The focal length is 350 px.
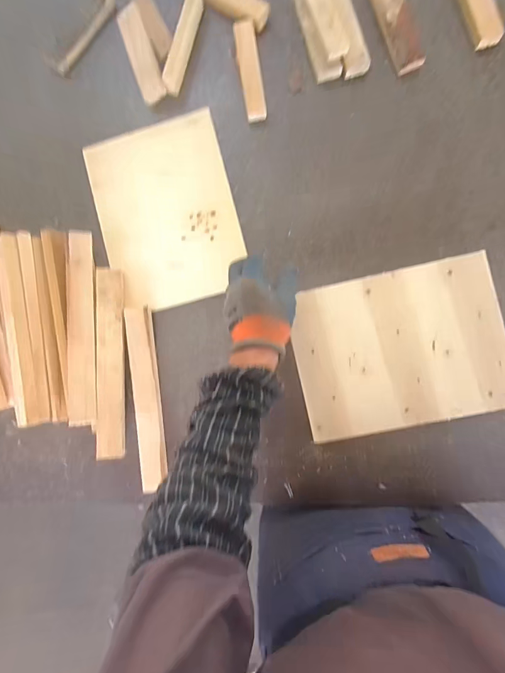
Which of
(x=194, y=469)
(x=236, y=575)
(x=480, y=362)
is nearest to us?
(x=236, y=575)

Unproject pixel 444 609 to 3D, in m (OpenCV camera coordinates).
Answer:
(0.159, 0.225, 0.288)

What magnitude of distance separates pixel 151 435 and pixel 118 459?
7.2 cm

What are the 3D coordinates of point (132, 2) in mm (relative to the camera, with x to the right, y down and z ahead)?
(-200, -559, 596)

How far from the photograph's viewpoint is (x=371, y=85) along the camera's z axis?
0.569 meters

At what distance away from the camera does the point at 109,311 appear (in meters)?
0.572

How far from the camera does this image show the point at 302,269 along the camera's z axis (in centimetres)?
57.0

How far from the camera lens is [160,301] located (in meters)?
0.583

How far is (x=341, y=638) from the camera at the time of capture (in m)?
0.283

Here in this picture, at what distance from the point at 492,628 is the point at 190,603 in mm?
236

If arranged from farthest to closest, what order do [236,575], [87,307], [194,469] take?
[87,307] > [194,469] > [236,575]

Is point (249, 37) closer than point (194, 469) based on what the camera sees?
No

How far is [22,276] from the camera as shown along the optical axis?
568 millimetres

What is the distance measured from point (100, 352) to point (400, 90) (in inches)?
24.98

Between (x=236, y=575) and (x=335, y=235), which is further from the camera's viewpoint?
(x=335, y=235)

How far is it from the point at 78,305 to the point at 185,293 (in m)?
0.167

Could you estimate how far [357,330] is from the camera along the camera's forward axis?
533 mm

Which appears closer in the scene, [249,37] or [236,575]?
[236,575]

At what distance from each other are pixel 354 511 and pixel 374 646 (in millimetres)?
282

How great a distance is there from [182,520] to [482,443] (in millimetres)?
452

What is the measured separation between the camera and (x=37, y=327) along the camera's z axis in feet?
1.855

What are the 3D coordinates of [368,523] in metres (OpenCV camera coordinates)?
(0.159, 0.257, 0.482)

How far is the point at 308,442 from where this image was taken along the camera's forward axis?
562 millimetres
